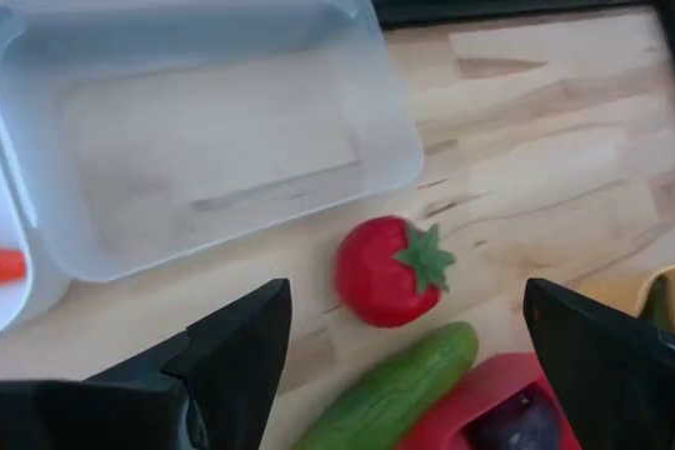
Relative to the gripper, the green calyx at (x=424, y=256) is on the right.
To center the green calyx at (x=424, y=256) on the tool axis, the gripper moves 2.0 cm to the right and 4.0 cm down.
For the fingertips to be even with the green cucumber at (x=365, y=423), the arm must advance 8.4 cm.
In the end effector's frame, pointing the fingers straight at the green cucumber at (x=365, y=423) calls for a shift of 1.4 cm to the left and 12.8 cm down.
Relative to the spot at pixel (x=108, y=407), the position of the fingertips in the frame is higher.
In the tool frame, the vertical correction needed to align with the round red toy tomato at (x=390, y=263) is 3.9 cm down.
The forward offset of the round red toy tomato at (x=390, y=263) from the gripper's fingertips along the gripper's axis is 10.9 cm.
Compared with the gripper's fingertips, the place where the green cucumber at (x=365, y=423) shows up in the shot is lower.
